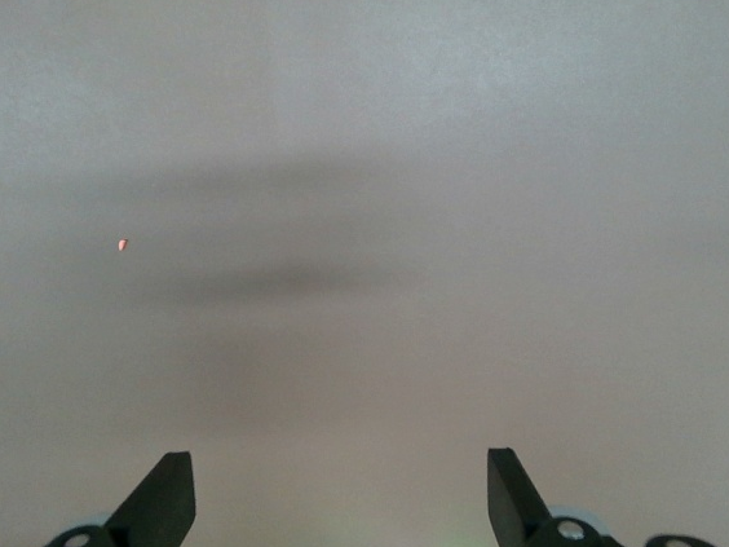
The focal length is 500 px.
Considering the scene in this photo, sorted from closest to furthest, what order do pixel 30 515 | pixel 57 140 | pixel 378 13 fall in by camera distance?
pixel 378 13
pixel 57 140
pixel 30 515

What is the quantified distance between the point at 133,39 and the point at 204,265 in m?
0.23

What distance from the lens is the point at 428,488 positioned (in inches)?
24.55

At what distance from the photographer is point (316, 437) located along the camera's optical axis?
0.61 meters

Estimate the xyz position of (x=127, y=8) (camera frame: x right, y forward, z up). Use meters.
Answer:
(-0.219, 0.463, 0.245)

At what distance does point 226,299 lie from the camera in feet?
1.81

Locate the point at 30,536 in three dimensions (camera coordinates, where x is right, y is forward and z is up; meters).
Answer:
(-0.449, 0.675, -0.353)

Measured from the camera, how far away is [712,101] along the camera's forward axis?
1.532ft

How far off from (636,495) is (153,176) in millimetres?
681

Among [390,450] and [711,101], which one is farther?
[390,450]

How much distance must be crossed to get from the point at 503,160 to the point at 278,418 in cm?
38.7

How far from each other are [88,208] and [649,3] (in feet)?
1.90

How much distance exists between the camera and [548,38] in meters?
0.46

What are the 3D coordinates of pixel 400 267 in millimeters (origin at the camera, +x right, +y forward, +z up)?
(38, 532, 7)

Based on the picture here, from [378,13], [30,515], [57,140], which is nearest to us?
[378,13]

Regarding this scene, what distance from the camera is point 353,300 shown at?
547 mm

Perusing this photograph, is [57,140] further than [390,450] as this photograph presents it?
No

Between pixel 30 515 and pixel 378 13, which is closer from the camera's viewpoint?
pixel 378 13

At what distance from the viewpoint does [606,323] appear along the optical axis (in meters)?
0.54

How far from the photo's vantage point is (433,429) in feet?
1.96

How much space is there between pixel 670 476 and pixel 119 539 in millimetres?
682

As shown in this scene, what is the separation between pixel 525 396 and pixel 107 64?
1.839ft

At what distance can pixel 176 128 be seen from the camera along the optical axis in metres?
0.50
